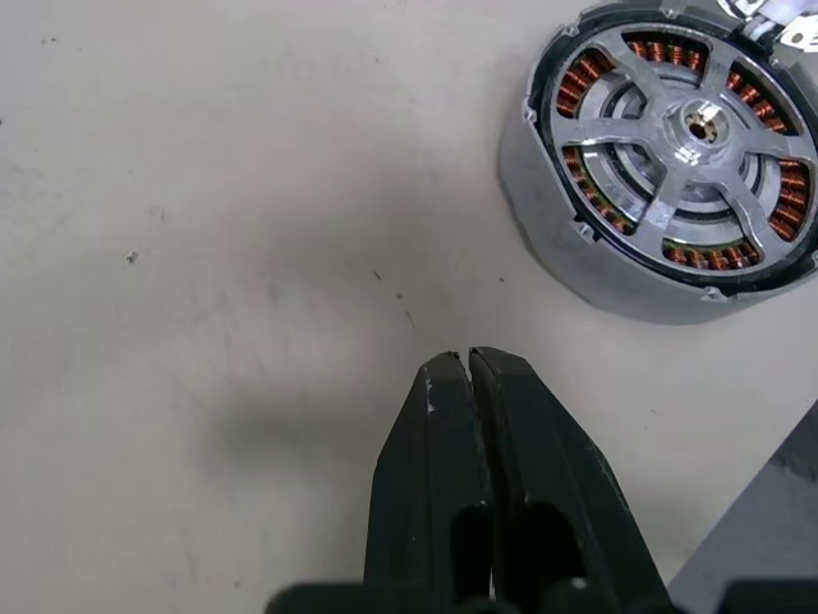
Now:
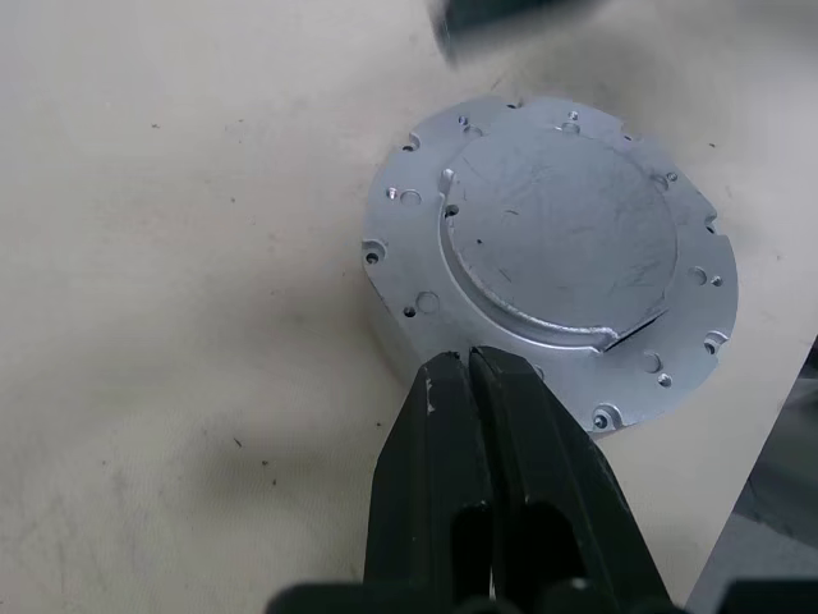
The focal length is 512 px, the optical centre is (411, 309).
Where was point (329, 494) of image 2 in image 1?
hidden
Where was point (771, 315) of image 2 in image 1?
out of view
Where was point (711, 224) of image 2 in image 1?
out of view
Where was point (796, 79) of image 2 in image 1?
out of view
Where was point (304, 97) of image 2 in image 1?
out of view
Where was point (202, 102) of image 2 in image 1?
out of view
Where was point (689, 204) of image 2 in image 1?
out of view
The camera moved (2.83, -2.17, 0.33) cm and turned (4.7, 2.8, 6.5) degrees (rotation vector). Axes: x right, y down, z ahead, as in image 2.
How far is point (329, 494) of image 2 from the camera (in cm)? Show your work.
In image 1: hidden, so can't triangulate
Depth by eye ≈ 11.4 cm
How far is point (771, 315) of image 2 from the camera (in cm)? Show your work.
In image 1: out of view, so can't triangulate
Depth by eye ≈ 15.5 cm
